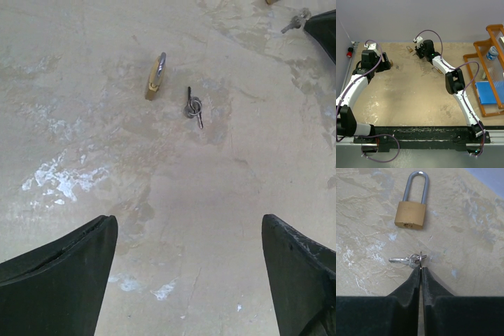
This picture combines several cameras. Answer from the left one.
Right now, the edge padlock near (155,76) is 17.5 centimetres from the gripper tips.
